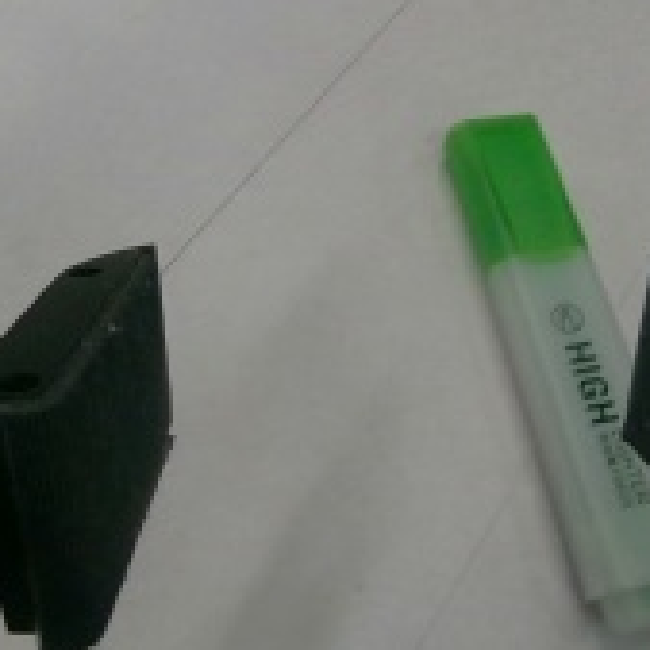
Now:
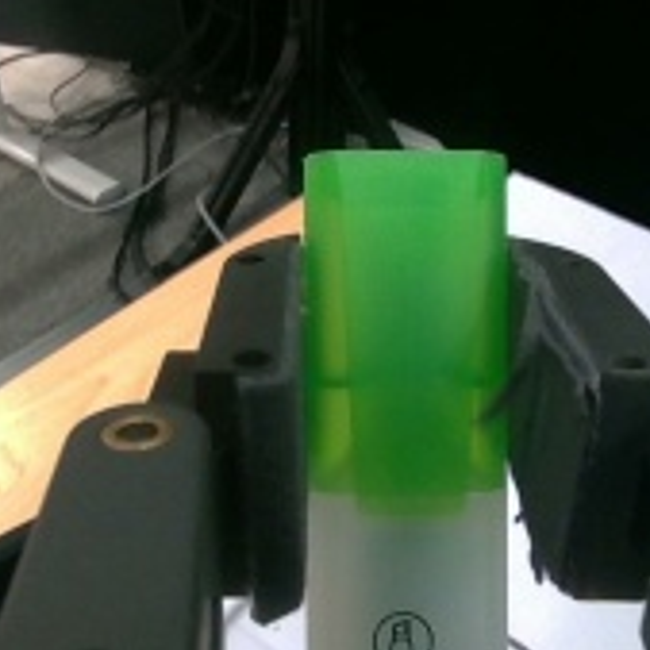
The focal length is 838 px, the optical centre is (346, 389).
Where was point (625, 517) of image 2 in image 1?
on the gripper
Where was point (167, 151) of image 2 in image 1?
out of view
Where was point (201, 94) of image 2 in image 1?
out of view
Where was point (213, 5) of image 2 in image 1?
out of view
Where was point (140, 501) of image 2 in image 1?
on the gripper
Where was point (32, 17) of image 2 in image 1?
out of view
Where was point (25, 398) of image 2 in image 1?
out of view
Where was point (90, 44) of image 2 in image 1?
out of view
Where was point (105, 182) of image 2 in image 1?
out of view
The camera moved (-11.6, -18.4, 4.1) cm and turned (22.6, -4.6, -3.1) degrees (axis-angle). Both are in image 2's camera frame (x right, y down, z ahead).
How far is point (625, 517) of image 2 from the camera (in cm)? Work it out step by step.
In image 1: it moves with the camera, so can't triangulate
Depth ≈ 8.1 cm
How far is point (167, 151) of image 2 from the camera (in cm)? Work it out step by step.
In image 1: out of view, so can't triangulate
Depth ≈ 176.1 cm
